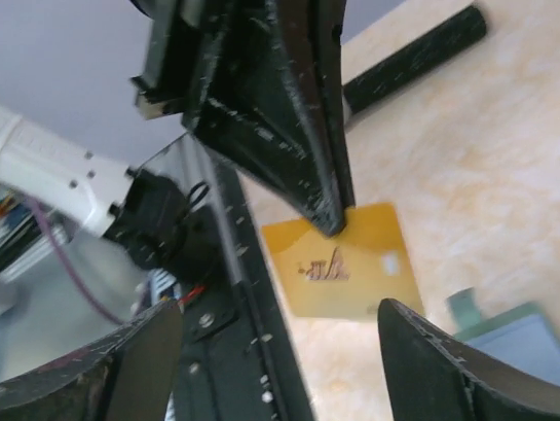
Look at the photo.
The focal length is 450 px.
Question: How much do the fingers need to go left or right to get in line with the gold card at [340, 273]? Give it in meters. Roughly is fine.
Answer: 0.03 meters to the right.

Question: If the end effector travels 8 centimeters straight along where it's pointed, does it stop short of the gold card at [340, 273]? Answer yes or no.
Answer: No.

